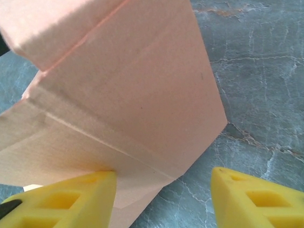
- left/right shift for the card at (138,94): 0.8 cm left
- the card at (138,94) depth from viewpoint: 7.0 cm
